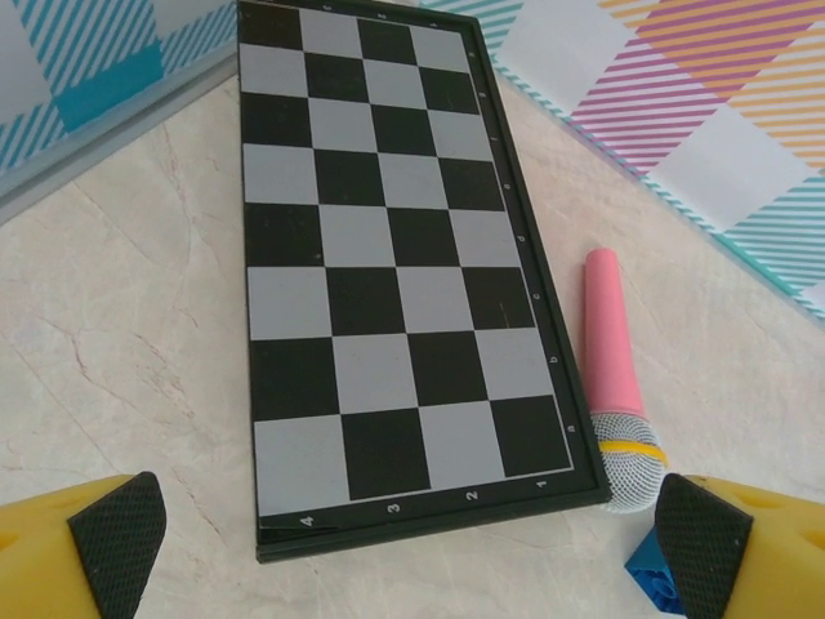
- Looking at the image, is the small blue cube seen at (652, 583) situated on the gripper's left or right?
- Right
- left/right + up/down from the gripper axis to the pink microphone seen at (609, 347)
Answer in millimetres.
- 129 millimetres to the right; 88 millimetres down
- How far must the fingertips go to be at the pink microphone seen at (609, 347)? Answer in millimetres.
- 261 millimetres
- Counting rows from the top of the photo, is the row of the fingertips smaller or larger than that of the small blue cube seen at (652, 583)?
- Smaller
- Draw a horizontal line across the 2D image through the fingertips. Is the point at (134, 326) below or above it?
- Above
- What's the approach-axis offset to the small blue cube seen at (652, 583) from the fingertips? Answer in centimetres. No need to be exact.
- 12 centimetres
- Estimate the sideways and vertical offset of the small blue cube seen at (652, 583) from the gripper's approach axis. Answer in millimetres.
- 142 millimetres to the right; 194 millimetres down
